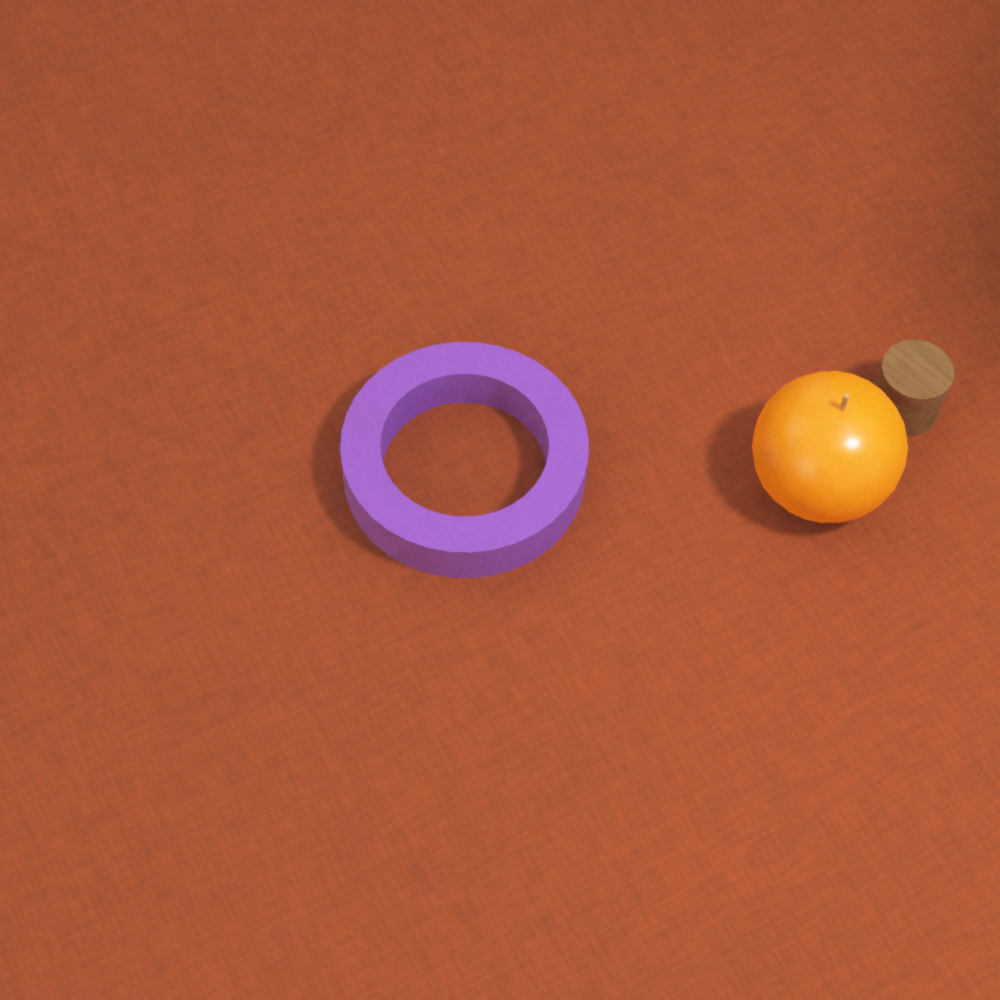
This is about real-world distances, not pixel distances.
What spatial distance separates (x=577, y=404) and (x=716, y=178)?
6.88 inches

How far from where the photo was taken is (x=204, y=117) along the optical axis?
934 millimetres

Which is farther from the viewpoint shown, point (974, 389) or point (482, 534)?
point (974, 389)

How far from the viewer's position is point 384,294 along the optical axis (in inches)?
34.60

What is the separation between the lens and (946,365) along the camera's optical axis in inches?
32.48

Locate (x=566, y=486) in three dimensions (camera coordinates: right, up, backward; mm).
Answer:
(30, 6, -797)

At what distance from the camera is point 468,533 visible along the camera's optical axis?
30.88 inches

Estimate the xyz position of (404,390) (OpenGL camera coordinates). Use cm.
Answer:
(-4.4, 5.0, -82.2)

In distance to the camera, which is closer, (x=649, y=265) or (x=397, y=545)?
(x=397, y=545)

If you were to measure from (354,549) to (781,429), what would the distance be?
0.197 meters

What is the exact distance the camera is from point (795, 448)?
77.5cm

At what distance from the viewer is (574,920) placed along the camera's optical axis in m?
0.723

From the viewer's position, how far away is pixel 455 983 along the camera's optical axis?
0.709 metres

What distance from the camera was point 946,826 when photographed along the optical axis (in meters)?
0.746

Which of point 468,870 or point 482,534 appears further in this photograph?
point 482,534

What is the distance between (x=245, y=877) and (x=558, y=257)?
0.345 meters

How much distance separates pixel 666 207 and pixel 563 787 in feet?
1.041
